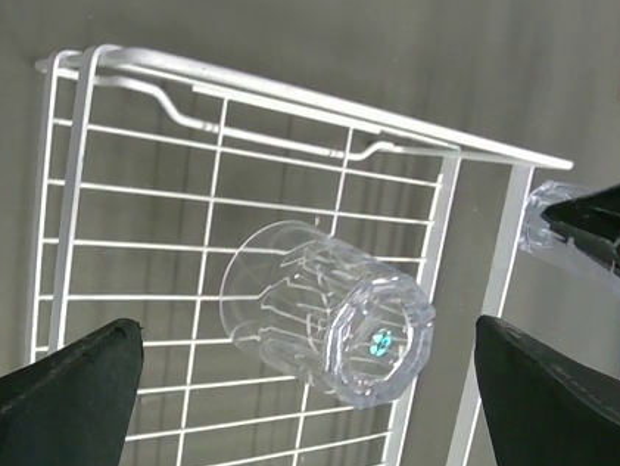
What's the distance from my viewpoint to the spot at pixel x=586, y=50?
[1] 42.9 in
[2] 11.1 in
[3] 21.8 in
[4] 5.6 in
[3]
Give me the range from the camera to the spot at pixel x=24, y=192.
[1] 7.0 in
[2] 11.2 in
[2]
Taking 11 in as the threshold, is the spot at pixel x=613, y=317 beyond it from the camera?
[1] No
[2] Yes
[2]
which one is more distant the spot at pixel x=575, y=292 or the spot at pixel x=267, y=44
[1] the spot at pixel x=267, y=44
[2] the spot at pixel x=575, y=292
[2]
